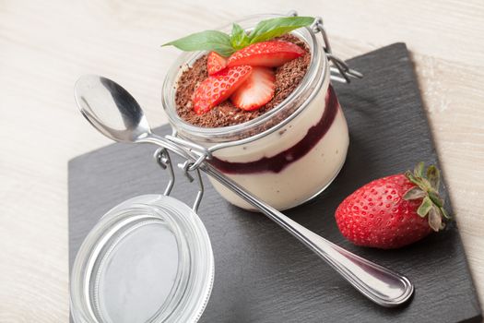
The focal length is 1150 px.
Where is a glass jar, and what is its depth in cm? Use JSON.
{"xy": [275, 135], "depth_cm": 42.4}
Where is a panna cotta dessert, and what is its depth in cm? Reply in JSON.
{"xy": [261, 110], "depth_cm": 42.6}
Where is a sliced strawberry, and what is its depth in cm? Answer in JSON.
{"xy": [265, 54], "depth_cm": 42.9}
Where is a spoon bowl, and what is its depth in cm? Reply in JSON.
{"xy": [111, 109], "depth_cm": 47.0}
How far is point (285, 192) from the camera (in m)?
0.447
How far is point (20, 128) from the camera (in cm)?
56.9
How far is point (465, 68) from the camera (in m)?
0.476
